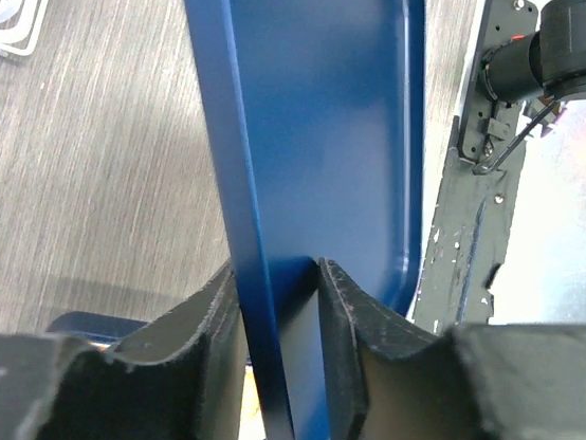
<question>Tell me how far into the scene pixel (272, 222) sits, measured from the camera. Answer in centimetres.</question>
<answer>12.6</answer>
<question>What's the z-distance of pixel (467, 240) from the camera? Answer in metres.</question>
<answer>0.448</answer>
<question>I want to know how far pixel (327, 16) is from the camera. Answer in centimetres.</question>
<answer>15.1</answer>
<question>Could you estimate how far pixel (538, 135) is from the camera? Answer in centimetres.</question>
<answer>48.6</answer>
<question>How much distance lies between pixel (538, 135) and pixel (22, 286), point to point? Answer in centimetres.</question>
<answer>54.4</answer>
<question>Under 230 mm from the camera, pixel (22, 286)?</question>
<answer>no</answer>
